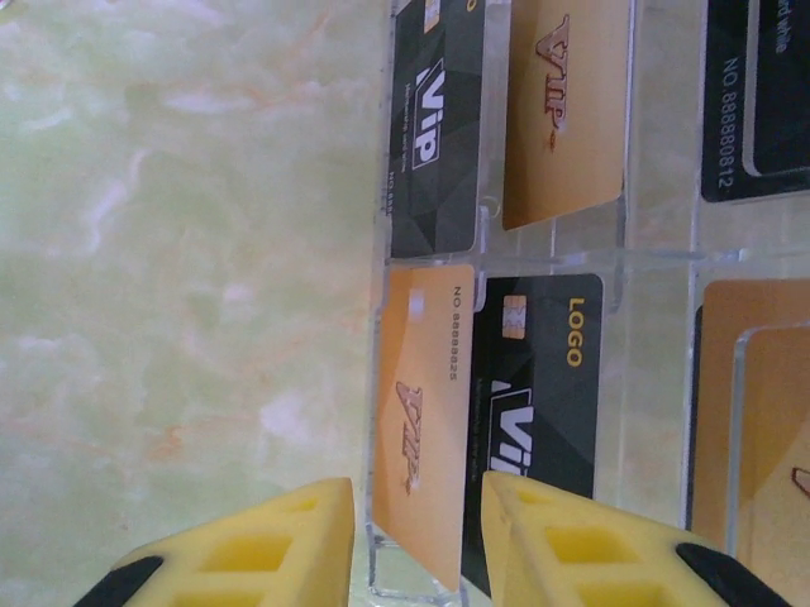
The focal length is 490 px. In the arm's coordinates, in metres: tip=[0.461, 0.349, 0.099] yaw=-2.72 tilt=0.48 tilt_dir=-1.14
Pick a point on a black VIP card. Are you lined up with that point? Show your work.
Black VIP card: at (538, 325)
Spot straight below the gripper: (418, 439)
Gap right in the picture ≈ 0.031 m
Gap up in the picture ≈ 0.032 m
Picture right, in the arm's axes = (cos(yaw), sin(yaw)) = (cos(-2.72), sin(-2.72)) = (-0.912, -0.409)
Picture up, in the arm's axes = (-sin(yaw), cos(yaw)) = (0.409, -0.912)
Move = gap right × picture right + gap up × picture up = 0.031 × (-0.912, -0.409) + 0.032 × (0.409, -0.912) = (-0.015, -0.042) m
Target = tip + move = (0.461, 0.349) + (-0.015, -0.042) = (0.446, 0.307) m
Length of the move = √((-0.015)² + (-0.042)²) = 0.045 m
Lined up (within 0.02 m)? 0.045 ≥ 0.02, so no
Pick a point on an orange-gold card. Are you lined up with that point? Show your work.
Orange-gold card: at (425, 328)
Spot straight below the gripper: (418, 439)
Gap right in the picture ≈ 0.004 m
Gap up in the picture ≈ 0.032 m
Picture right, in the arm's axes = (cos(yaw), sin(yaw)) = (cos(-2.72), sin(-2.72)) = (-0.912, -0.409)
Picture up, in the arm's axes = (-sin(yaw), cos(yaw)) = (0.409, -0.912)
Move = gap right × picture right + gap up × picture up = 0.004 × (-0.912, -0.409) + 0.032 × (0.409, -0.912) = (0.009, -0.031) m
Target = tip + move = (0.461, 0.349) + (0.009, -0.031) = (0.470, 0.318) m
Length of the move = √(0.009² + (-0.031)²) = 0.032 m
Lined up (within 0.02 m)? 0.032 ≥ 0.02, so no
